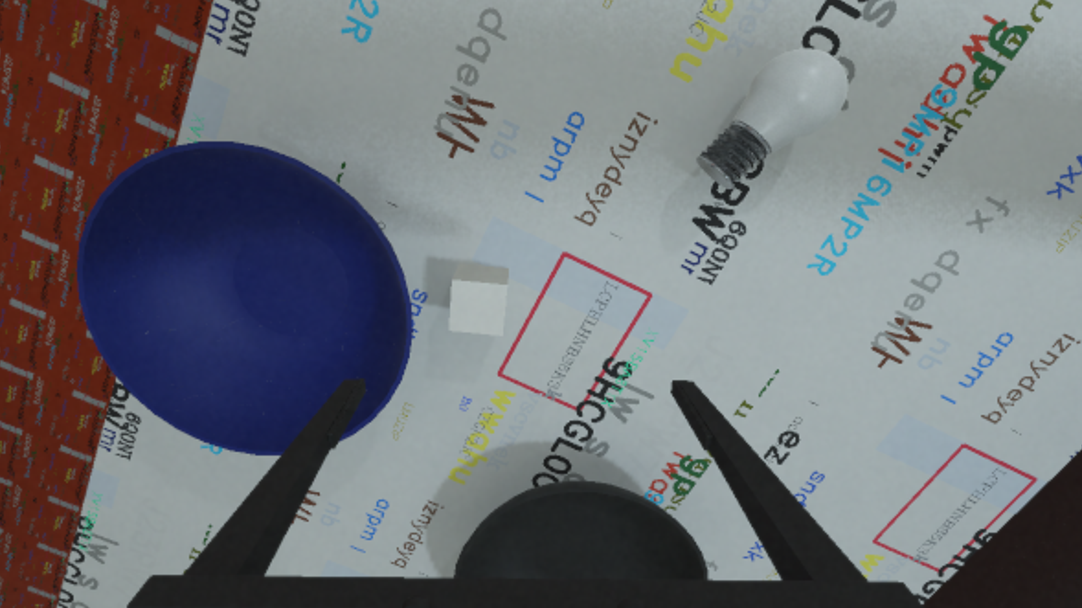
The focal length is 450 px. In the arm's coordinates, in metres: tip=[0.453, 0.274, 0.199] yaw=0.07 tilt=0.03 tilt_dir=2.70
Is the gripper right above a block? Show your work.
Block: at (478, 300)
Spot straight below the gripper: (520, 263)
Error right in the picture ≈ -0.024 m
Error up in the picture ≈ -0.013 m
Picture right, in the arm's axes = (cos(yaw), sin(yaw)) = (cos(0.07), sin(0.07)) = (0.998, 0.070)
Picture up, in the arm's axes = (-sin(yaw), cos(yaw)) = (-0.070, 0.998)
Move = error right × picture right + error up × picture up = -0.024 × (0.998, 0.070) + (-0.013) × (-0.070, 0.998) = (-0.023, -0.015) m
New position = tip + move = (0.453, 0.274) + (-0.023, -0.015) = (0.430, 0.259) m
Length of the move = √((-0.023)² + (-0.015)²) = 0.027 m
Lined up (within 0.02 m)? 0.027 ≥ 0.02, so no
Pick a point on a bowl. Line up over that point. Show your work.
Bowl: at (241, 294)
Spot straight below the gripper: (520, 263)
Error right in the picture ≈ -0.181 m
Error up in the picture ≈ -0.023 m
Picture right, in the arm's axes = (cos(yaw), sin(yaw)) = (cos(0.07), sin(0.07)) = (0.998, 0.070)
Picture up, in the arm's axes = (-sin(yaw), cos(yaw)) = (-0.070, 0.998)
Move = error right × picture right + error up × picture up = -0.181 × (0.998, 0.070) + (-0.023) × (-0.070, 0.998) = (-0.179, -0.036) m
New position = tip + move = (0.453, 0.274) + (-0.179, -0.036) = (0.274, 0.238) m
Length of the move = √((-0.179)² + (-0.036)²) = 0.183 m
Lined up to begin with (within 0.02 m)? 0.183 ≥ 0.02, so no
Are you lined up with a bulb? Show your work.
Bulb: at (777, 112)
Spot straight below the gripper: (520, 263)
Error right in the picture ≈ 0.124 m
Error up in the picture ≈ 0.089 m
Picture right, in the arm's axes = (cos(yaw), sin(yaw)) = (cos(0.07), sin(0.07)) = (0.998, 0.070)
Picture up, in the arm's axes = (-sin(yaw), cos(yaw)) = (-0.070, 0.998)
Move = error right × picture right + error up × picture up = 0.124 × (0.998, 0.070) + 0.089 × (-0.070, 0.998) = (0.118, 0.098) m
New position = tip + move = (0.453, 0.274) + (0.118, 0.098) = (0.571, 0.372) m
Length of the move = √(0.118² + 0.098²) = 0.153 m
Lined up (within 0.02 m)? 0.153 ≥ 0.02, so no
